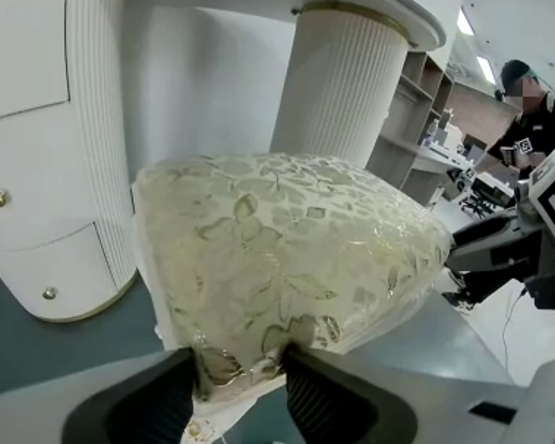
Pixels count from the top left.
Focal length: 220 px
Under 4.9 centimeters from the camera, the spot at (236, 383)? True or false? false
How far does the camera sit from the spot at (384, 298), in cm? 12 centimeters
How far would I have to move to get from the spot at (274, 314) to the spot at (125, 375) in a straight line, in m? 0.06 meters
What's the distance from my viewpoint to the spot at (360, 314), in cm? 11 centimeters
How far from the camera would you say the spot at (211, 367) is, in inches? 3 inches
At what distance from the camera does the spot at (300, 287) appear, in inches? 4 inches
